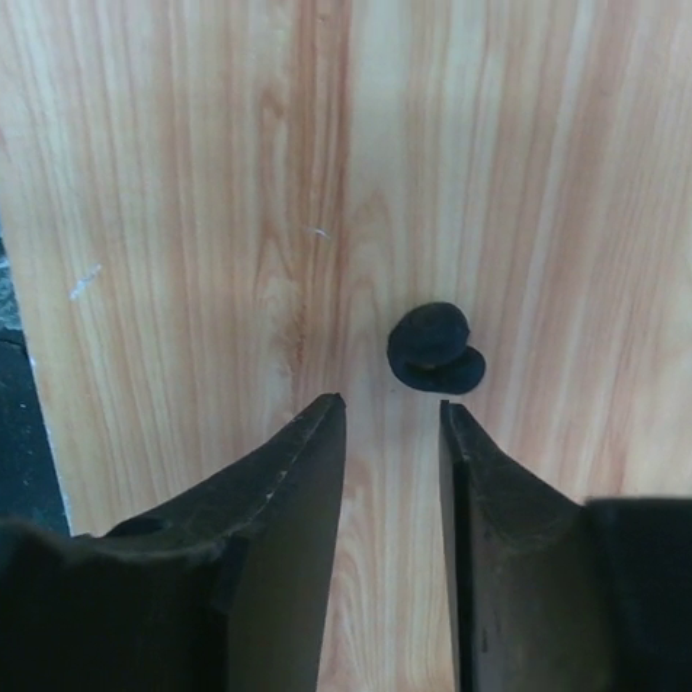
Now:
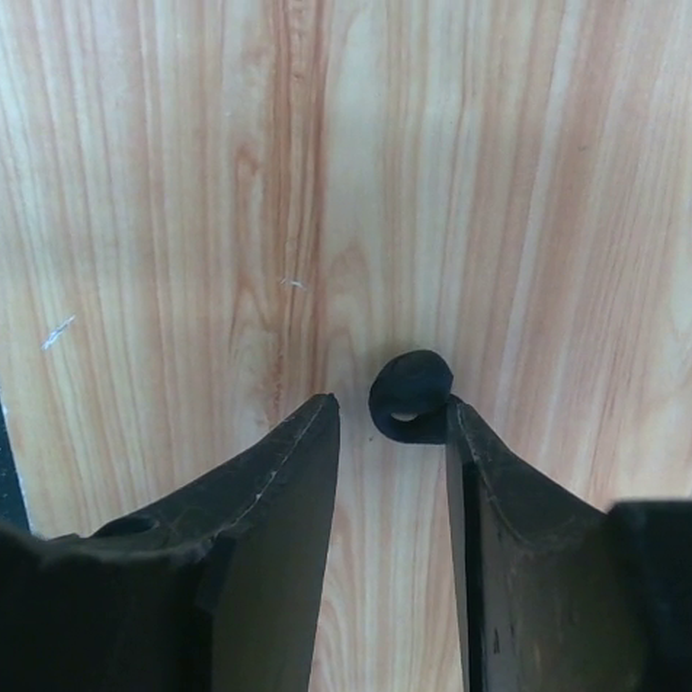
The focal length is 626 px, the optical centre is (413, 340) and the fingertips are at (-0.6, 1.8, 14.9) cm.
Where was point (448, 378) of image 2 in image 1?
[464, 331]
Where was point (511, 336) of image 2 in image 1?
[530, 284]
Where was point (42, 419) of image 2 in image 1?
[70, 371]
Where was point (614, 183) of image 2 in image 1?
[634, 130]
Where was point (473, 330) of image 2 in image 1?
[493, 278]
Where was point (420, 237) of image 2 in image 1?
[443, 183]
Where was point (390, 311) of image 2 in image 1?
[412, 259]
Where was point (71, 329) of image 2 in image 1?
[98, 278]
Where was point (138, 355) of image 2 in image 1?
[164, 306]
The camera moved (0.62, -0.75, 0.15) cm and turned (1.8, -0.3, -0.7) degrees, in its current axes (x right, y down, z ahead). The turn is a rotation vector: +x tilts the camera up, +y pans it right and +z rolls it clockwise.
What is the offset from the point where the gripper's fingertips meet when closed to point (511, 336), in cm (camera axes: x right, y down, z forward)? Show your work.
In image 1: (530, 284)
Lens distortion: small
With the camera's turn undone = (530, 284) rotated by (-1.8, 0.3, 0.7) degrees = (534, 305)
Parallax in y = 305 − 336 = -31 px
Pixels from centre = 305 − 340 = -35 px
Depth = (focal length × move down − pixels from centre × move ahead) ÷ parallax = (626 × (-0.75) − (-35) × 0.15) ÷ (-31) = (-469.5 − (-5.25)) ÷ (-31) = -464.25 ÷ (-31) = 15.0 cm
Right of the camera = (x − centre x) × depth ÷ focal length = (511 − 413) × 15.0 ÷ 626 = 2.3 cm
Down from the camera = (y − centre y) × depth ÷ focal length = (336 − 340) × 15.0 ÷ 626 = -0.1 cm
Offset = (right, down, depth) − fingertips = (2.3, -0.1, 15.0) − (-0.6, 1.8, 14.9) = (2.9, -1.9, 0.1) cm
Between the fingers? no
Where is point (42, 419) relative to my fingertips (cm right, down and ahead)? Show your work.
In image 1: (70, 371)
Lens distortion: small
With the camera's turn undone = (70, 371) rotated by (-1.8, 0.3, 0.7) degrees = (73, 386)
Parallax in y = 386 − 419 = -33 px
Pixels from centre = 386 − 340 = 46 px
Depth = (focal length × move down − pixels from centre × move ahead) ÷ parallax = (626 × (-0.75) − 46 × 0.15) ÷ (-33) = (-469.5 − 6.9) ÷ (-33) = -476.4 ÷ (-33) = 14.4 cm
Right of the camera = (x − centre x) × depth ÷ focal length = (42 − 413) × 14.4 ÷ 626 = -8.5 cm
Down from the camera = (y − centre y) × depth ÷ focal length = (419 − 340) × 14.4 ÷ 626 = 1.8 cm
Offset = (right, down, depth) − fingertips = (-8.5, 1.8, 14.4) − (-0.6, 1.8, 14.9) = (-7.9, 0.0, -0.5) cm
Between the fingers? no
